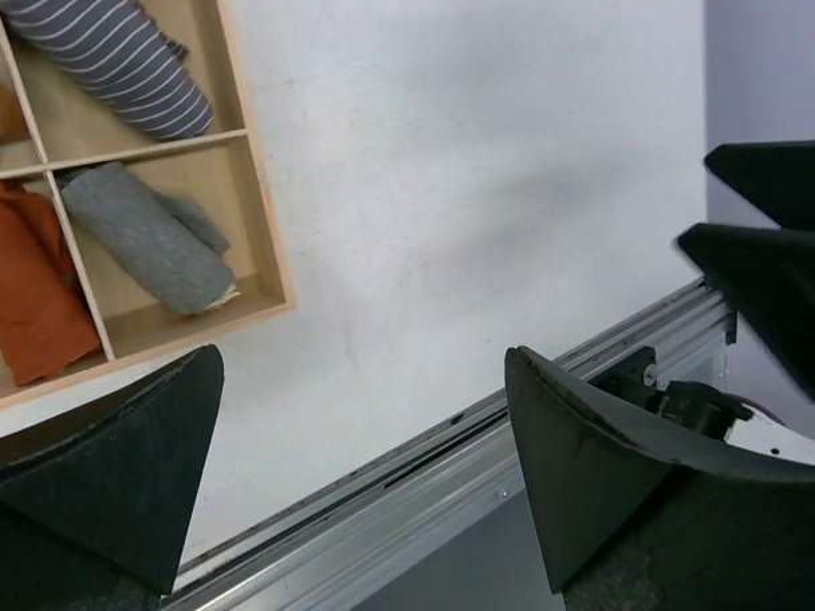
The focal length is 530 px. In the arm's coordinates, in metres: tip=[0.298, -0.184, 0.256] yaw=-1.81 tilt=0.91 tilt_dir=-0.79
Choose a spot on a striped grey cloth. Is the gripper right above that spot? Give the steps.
Striped grey cloth: pixel (74, 14)
Where the gripper would land: (193, 281)
Offset right in the image: about -0.056 m
Offset up in the image: about 0.130 m
Image right, in the arm's axes = (cos(yaw), sin(yaw)) = (cos(-1.81), sin(-1.81)) = (-0.237, -0.972)
Image up, in the arm's axes = (-sin(yaw), cos(yaw)) = (0.972, -0.237)
Move = offset right * image right + offset up * image up = -0.056 * (-0.237, -0.972) + 0.130 * (0.972, -0.237) = (0.140, 0.024) m
Target = tip + move = (0.298, -0.184) + (0.140, 0.024) = (0.438, -0.160) m
Length of the move = sqrt(0.140^2 + 0.024^2) = 0.142 m
Lined up (within 0.02 m)? 0.142 >= 0.02, so no
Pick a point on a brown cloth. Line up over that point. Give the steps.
Brown cloth: pixel (15, 265)
Where the gripper would land: (193, 281)
Offset right in the image: about -0.089 m
Offset up in the image: about 0.013 m
Image right, in the arm's axes = (cos(yaw), sin(yaw)) = (cos(-1.81), sin(-1.81)) = (-0.237, -0.972)
Image up, in the arm's axes = (-sin(yaw), cos(yaw)) = (0.972, -0.237)
Move = offset right * image right + offset up * image up = -0.089 * (-0.237, -0.972) + 0.013 * (0.972, -0.237) = (0.034, 0.083) m
Target = tip + move = (0.298, -0.184) + (0.034, 0.083) = (0.332, -0.101) m
Length of the move = sqrt(0.034^2 + 0.083^2) = 0.090 m
Lined up already (within 0.02 m)? 0.090 >= 0.02, so no
